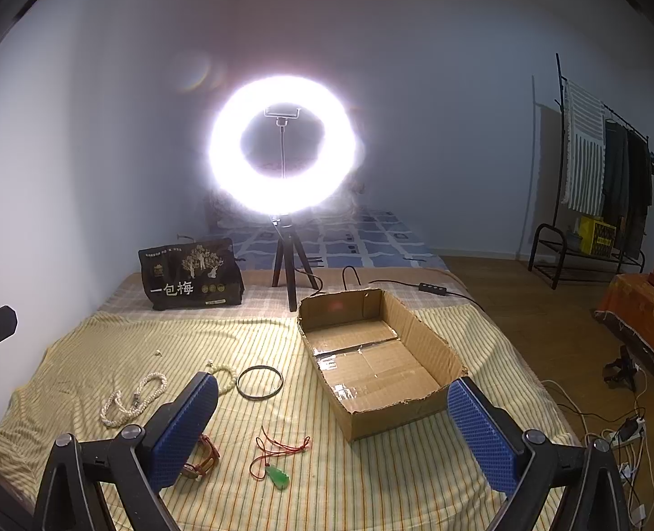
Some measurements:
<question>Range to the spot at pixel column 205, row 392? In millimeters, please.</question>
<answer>88</answer>
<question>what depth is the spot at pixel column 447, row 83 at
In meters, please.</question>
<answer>1.478</answer>
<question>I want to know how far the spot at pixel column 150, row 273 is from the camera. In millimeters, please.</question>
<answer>549</answer>
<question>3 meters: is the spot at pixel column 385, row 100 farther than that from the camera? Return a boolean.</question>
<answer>False</answer>
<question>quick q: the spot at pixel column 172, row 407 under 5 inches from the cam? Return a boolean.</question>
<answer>True</answer>
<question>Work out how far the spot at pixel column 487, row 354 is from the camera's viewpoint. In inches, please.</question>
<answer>16.0</answer>
